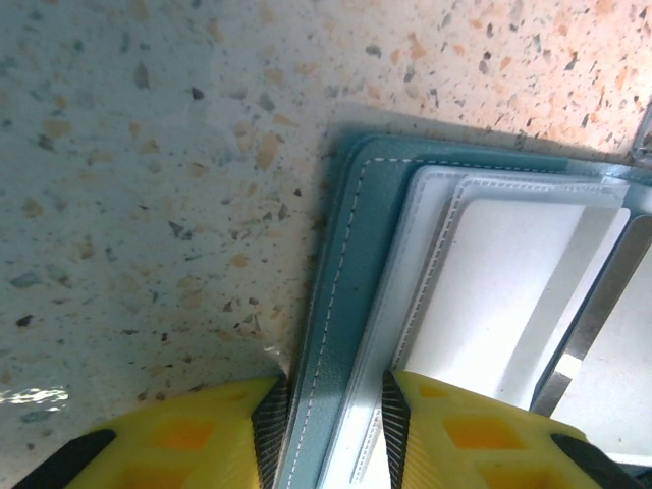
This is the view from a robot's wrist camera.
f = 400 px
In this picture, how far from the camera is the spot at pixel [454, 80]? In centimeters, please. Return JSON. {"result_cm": 7}
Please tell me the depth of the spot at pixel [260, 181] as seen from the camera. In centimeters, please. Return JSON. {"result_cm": 6}
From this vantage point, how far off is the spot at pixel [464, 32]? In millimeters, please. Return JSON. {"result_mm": 68}
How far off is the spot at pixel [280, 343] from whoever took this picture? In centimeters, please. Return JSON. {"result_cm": 8}
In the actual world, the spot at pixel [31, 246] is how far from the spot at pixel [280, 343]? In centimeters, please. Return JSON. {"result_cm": 5}
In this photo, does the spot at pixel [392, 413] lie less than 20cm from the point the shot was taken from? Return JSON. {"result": true}
